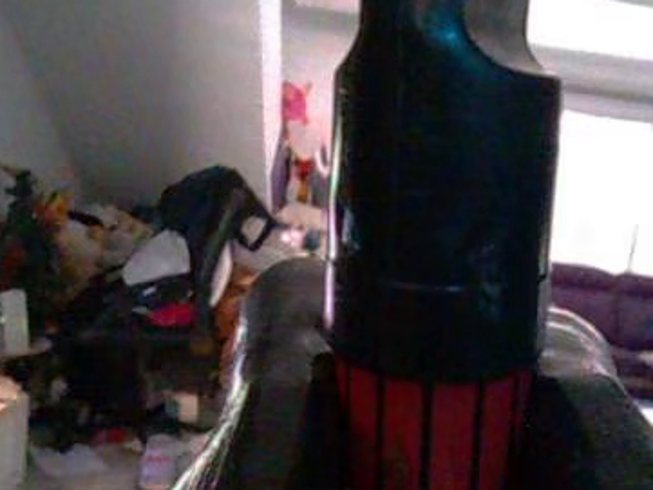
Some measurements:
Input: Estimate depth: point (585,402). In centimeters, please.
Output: 7.3 cm.
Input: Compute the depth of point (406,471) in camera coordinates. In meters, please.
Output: 0.070 m.
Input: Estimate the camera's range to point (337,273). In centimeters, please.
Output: 7.2 cm.
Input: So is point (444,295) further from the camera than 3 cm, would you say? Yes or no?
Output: Yes.
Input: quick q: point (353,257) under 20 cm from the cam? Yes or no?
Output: Yes.
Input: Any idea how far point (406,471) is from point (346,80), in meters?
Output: 0.038 m.
